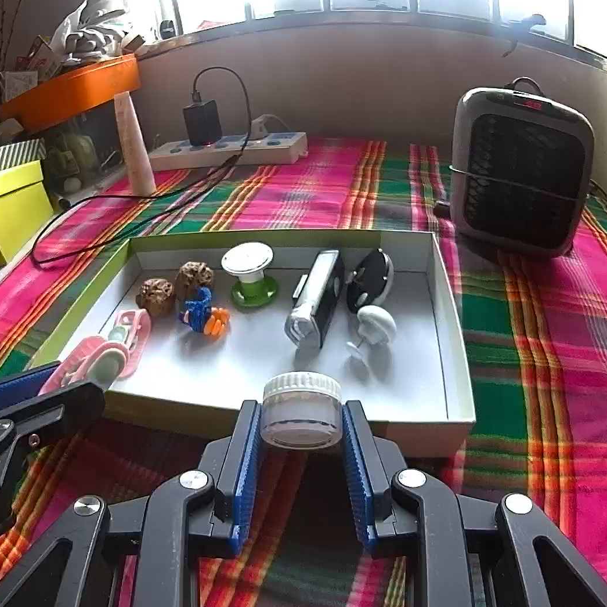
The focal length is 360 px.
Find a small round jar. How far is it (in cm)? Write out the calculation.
Pixel: (301, 404)
Endpoints: (262, 410), (340, 410)
Span in the image = 340 - 262 = 78 px
Real span ~ 2.5 cm
Depth = focal length * real span / span in the image = 360 * 2.5 / 78 = 11.5 cm
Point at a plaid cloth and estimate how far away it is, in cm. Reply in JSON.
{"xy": [598, 402], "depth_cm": 15.6}
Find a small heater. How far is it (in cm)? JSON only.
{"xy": [520, 150], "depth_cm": 20.4}
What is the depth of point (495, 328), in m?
0.208
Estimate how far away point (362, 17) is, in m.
0.406
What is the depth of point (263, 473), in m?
0.160
